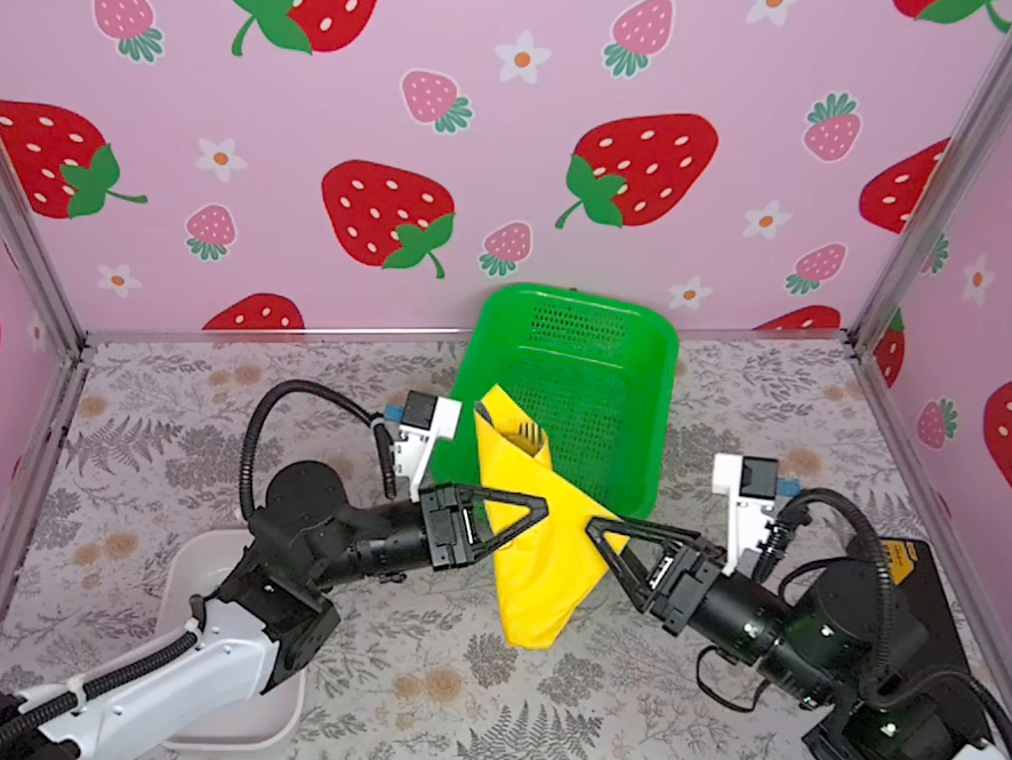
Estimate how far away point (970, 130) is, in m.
1.004
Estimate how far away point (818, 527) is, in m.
1.037
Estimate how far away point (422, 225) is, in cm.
114.1
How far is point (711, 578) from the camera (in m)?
0.598
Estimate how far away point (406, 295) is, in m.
1.209
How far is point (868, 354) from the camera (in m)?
1.276
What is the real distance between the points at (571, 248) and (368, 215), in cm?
28.6
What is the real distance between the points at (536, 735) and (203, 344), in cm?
73.1
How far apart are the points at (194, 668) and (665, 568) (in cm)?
34.4
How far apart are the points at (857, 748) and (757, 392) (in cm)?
70.1
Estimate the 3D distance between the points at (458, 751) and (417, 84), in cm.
75.4
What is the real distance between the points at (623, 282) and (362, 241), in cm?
38.3
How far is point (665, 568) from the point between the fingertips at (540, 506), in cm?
11.2
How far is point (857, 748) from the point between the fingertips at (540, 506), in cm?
27.5
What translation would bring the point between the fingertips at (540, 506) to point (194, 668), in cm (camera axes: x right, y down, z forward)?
-24.5, 8.9, -14.5
